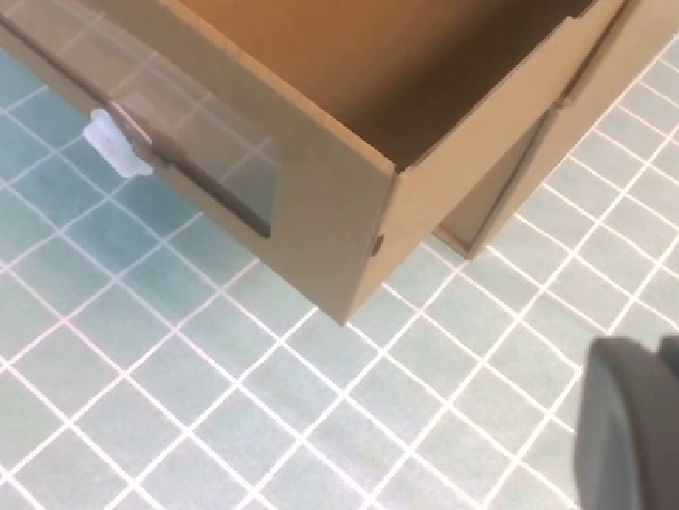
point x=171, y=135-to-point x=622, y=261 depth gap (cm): 24
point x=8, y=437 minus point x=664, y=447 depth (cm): 39
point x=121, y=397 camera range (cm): 51
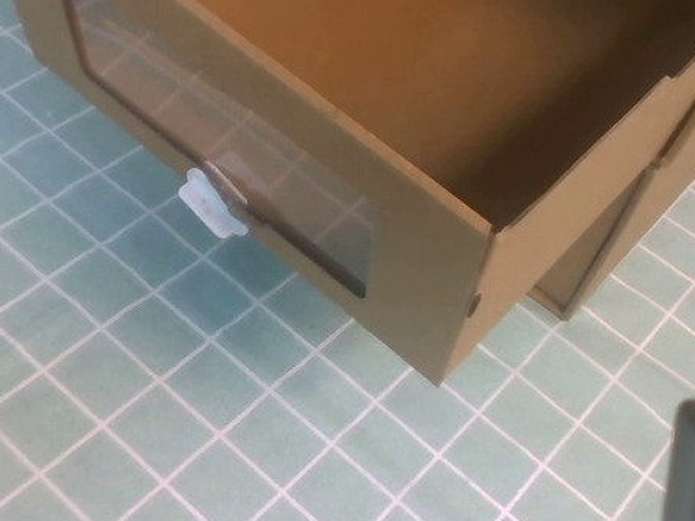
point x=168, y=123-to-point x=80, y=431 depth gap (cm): 8
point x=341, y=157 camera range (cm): 36
